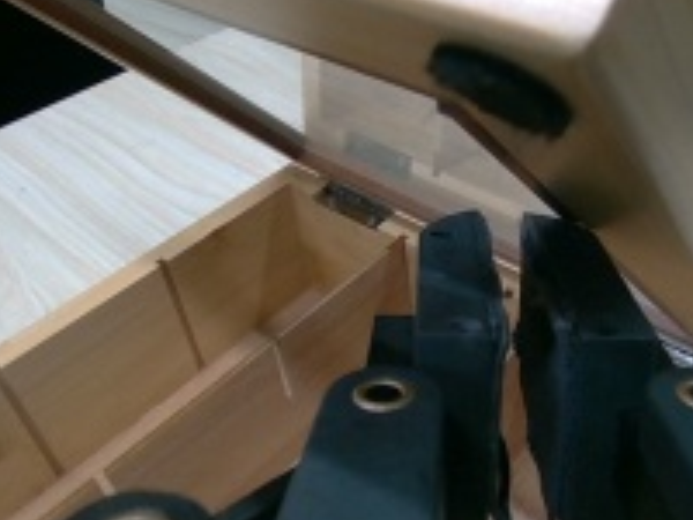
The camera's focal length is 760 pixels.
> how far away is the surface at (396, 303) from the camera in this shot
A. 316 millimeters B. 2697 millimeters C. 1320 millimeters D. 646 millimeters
A
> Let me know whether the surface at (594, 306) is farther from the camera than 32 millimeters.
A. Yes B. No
A
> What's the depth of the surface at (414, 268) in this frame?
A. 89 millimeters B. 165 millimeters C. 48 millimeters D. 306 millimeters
D
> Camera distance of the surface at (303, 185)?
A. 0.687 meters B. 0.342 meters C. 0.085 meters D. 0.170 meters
B
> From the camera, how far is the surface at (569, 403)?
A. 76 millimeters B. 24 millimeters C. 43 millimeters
A
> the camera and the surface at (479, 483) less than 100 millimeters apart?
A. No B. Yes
B
